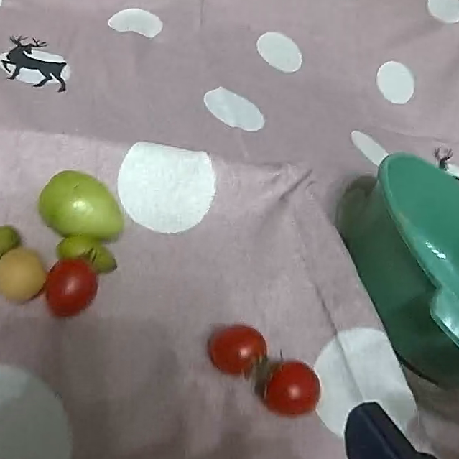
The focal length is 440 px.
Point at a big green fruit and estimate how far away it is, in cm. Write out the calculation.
Position in the image: (75, 202)
Edges: (38, 199), (120, 209)
Size in pixels = sqrt((120 - 38)^2 + (209 - 199)^2) = 83 px
Real size: about 4.7 cm
Distance from the camera = focal length * real size / size in pixels = 440 * 4.7 / 83 = 24.9 cm
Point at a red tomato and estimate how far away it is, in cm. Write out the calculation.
Position in the image: (71, 283)
Edges: (71, 259), (71, 315)
Size in pixels = 315 - 259 = 56 px
Real size: about 2.7 cm
Distance from the camera = focal length * real size / size in pixels = 440 * 2.7 / 56 = 21.2 cm
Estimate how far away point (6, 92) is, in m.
0.295
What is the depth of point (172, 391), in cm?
21.6
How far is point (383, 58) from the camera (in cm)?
55.5
